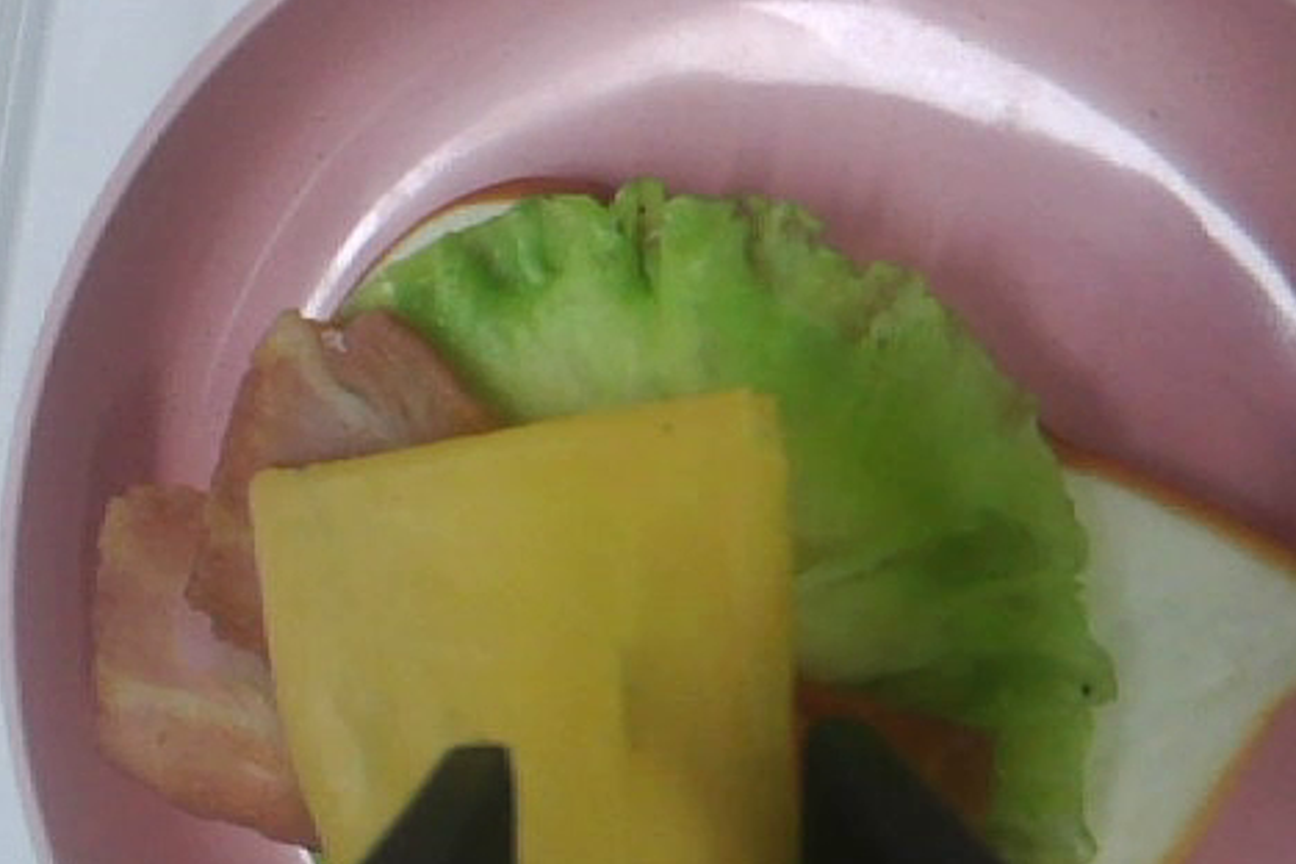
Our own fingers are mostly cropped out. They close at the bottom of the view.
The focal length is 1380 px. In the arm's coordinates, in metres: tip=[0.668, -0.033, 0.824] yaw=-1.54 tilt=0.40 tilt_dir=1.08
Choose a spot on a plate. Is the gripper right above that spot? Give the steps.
Plate: at (1048, 90)
Going straight down, the gripper lands at: (642, 825)
Gap right in the image ≈ 0.027 m
Gap up in the image ≈ 0.070 m
Image right, in the arm's axes = (cos(yaw), sin(yaw)) = (cos(-1.54), sin(-1.54)) = (0.031, -1.000)
Image up, in the arm's axes = (-sin(yaw), cos(yaw)) = (1.000, 0.031)
Move = gap right × image right + gap up × image up = 0.027 × (0.031, -1.000) + 0.070 × (1.000, 0.031) = (0.071, -0.025) m
Target = tip + move = (0.668, -0.033) + (0.071, -0.025) = (0.739, -0.058) m
Distance to move = √(0.071² + (-0.025)²) = 0.075 m
Lined up (within 0.02 m)? 0.075 ≥ 0.02, so no
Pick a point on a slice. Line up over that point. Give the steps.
Slice: at (560, 588)
Going straight down, the gripper lands at: (642, 825)
Gap right in the image ≈ -0.009 m
Gap up in the image ≈ 0.020 m
Image right, in the arm's axes = (cos(yaw), sin(yaw)) = (cos(-1.54), sin(-1.54)) = (0.031, -1.000)
Image up, in the arm's axes = (-sin(yaw), cos(yaw)) = (1.000, 0.031)
Move = gap right × image right + gap up × image up = -0.009 × (0.031, -1.000) + 0.020 × (1.000, 0.031) = (0.020, 0.010) m
Target = tip + move = (0.668, -0.033) + (0.020, 0.010) = (0.688, -0.023) m
Distance to move = √(0.020² + 0.010²) = 0.022 m
Lined up to begin with (within 0.02 m)? 0.022 ≥ 0.02, so no
